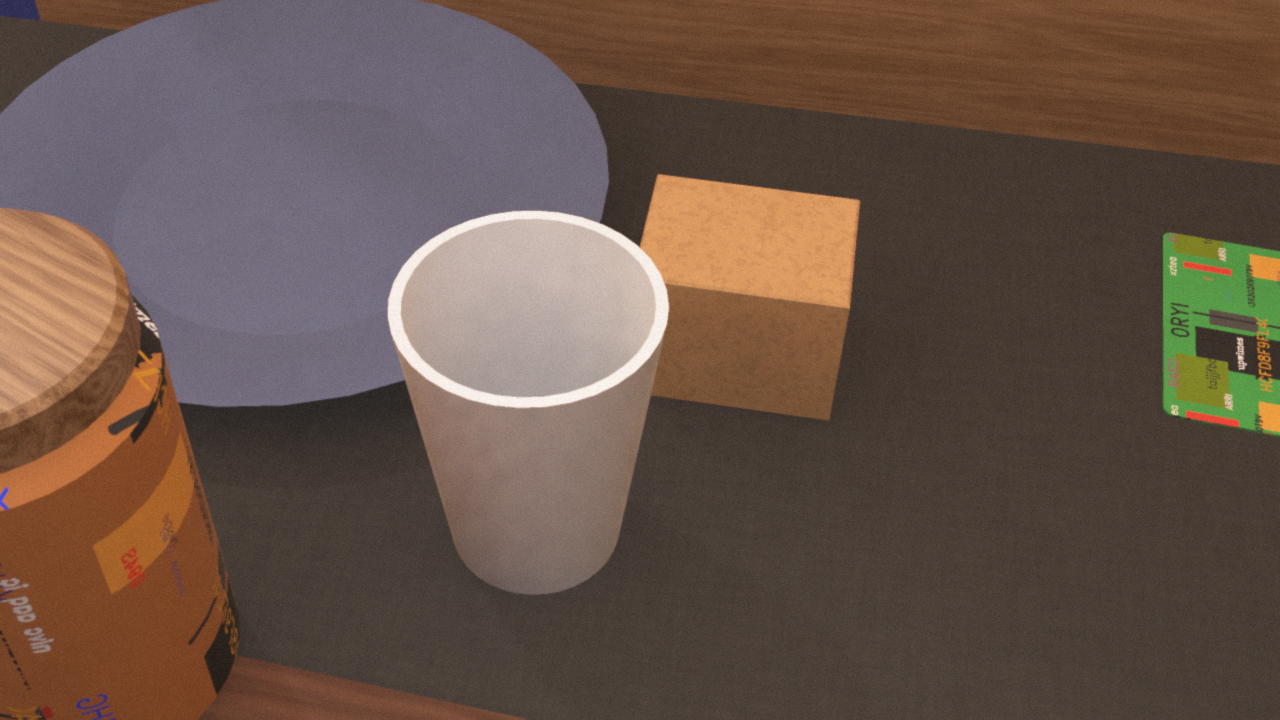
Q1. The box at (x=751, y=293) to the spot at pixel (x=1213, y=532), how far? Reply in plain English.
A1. My estimate is 149 mm.

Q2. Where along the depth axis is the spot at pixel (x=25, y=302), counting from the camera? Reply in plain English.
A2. 297 mm from the camera.

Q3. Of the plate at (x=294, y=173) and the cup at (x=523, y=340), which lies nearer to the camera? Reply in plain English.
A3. The cup is the nearer one.

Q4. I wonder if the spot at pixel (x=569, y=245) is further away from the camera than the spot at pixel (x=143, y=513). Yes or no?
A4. Yes.

